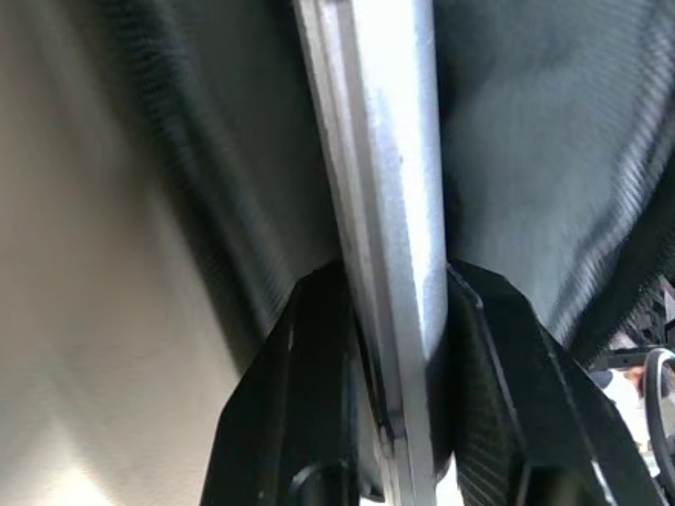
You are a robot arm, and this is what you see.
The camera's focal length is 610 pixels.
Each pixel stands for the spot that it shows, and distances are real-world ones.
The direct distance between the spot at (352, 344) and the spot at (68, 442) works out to 5.3 centimeters.
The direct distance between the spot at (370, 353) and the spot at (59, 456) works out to 5.3 centimeters.
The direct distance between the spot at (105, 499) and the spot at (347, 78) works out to 8.3 centimeters.
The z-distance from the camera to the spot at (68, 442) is 9.4 centimeters.
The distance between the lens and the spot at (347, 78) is 6.0 centimeters.
